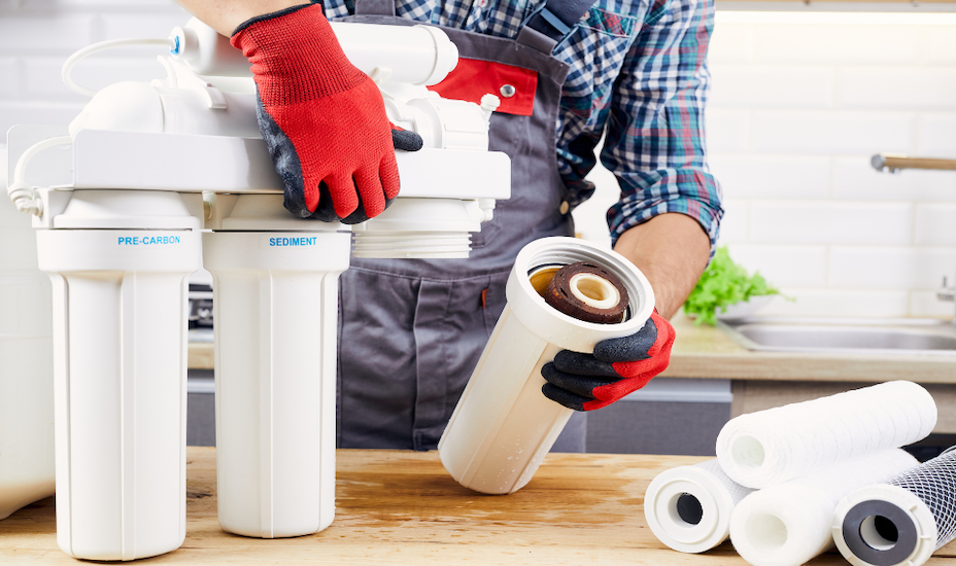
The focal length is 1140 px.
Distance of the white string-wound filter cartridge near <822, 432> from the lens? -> 39.9 in.
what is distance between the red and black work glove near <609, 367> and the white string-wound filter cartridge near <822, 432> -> 7.7 in.
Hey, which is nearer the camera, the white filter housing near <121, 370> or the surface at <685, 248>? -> The white filter housing near <121, 370>.
